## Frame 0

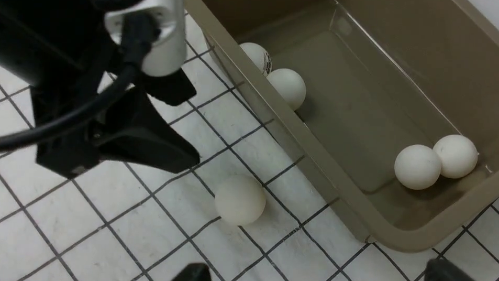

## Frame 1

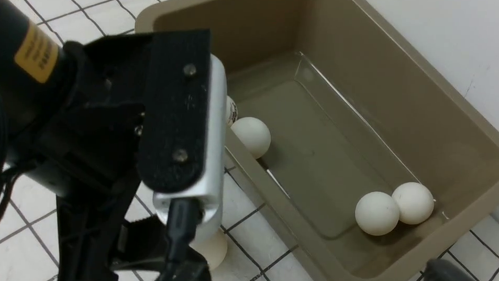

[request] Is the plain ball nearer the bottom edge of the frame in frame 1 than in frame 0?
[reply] Yes
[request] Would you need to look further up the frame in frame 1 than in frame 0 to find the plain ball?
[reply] No
